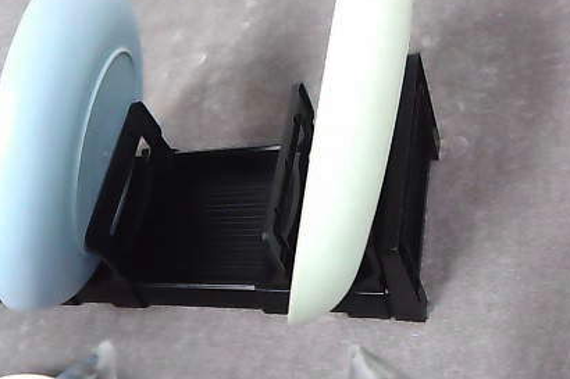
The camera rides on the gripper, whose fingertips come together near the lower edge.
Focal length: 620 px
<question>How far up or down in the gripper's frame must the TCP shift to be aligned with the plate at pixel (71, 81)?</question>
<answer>3.9 cm up.</answer>
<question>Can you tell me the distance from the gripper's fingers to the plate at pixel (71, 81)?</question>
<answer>Around 19.5 cm.</answer>
